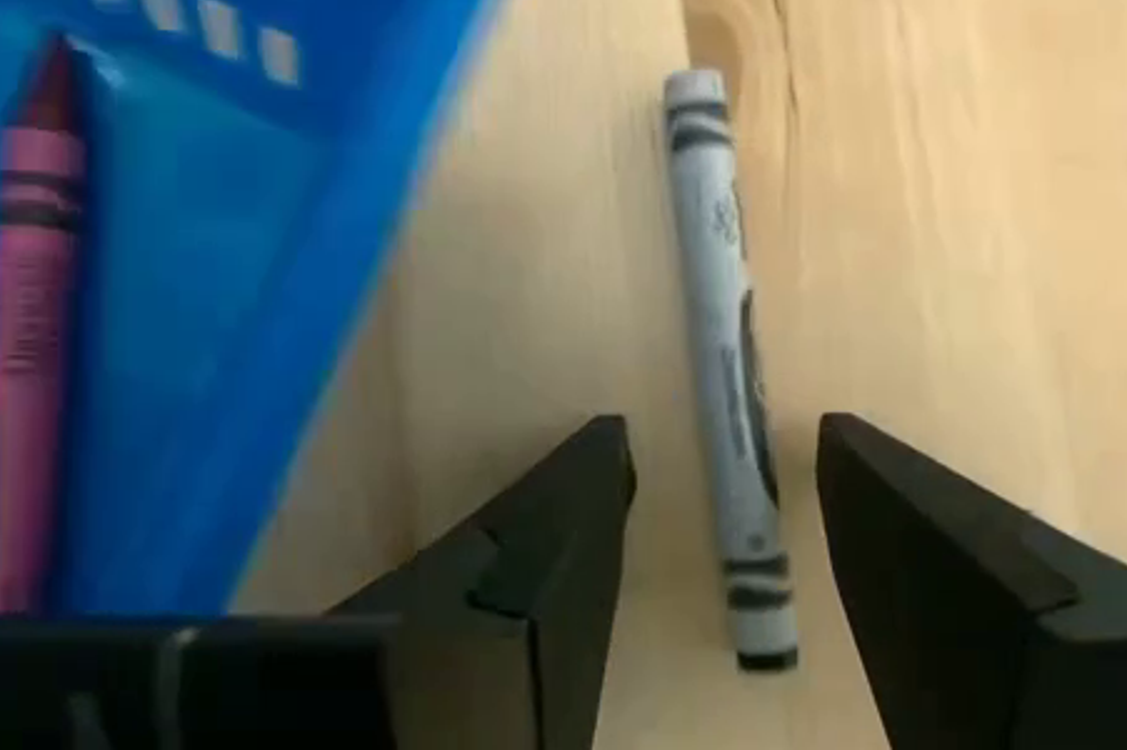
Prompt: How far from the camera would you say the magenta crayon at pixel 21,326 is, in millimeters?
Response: roughly 88mm

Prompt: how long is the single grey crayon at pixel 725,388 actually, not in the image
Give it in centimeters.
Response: roughly 7.4cm

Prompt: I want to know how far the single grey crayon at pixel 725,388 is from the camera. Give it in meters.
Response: roughly 0.100m

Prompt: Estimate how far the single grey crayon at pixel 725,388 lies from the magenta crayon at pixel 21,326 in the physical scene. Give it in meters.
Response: roughly 0.079m

